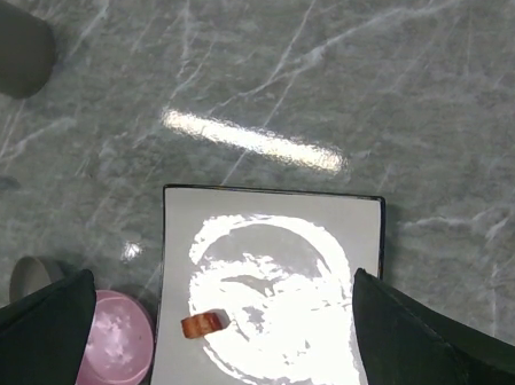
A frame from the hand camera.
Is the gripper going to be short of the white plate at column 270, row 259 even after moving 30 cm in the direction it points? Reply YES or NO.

NO

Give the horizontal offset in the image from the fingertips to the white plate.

3.4 cm to the right

